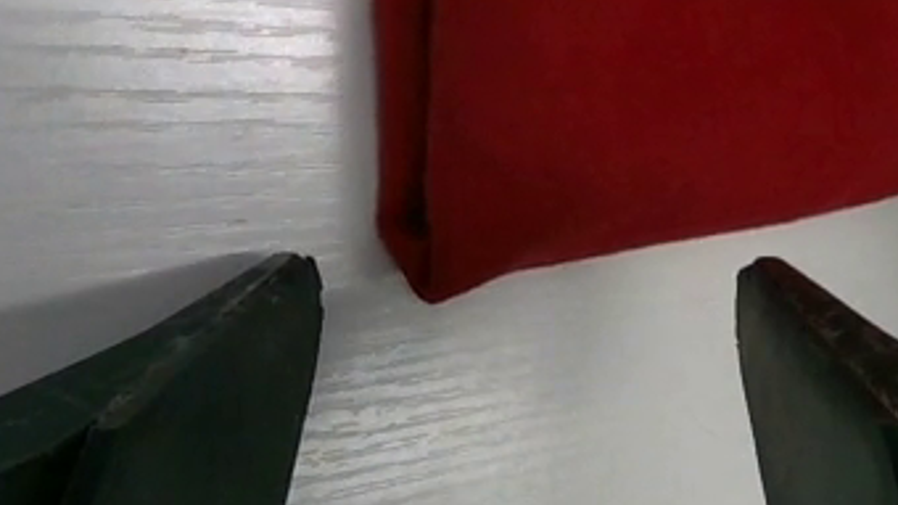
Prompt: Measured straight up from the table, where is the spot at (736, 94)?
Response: 1.6 cm

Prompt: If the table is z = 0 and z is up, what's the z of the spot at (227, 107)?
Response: 0.0 cm

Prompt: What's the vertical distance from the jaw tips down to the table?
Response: 2.2 cm

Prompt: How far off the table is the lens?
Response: 14.3 cm

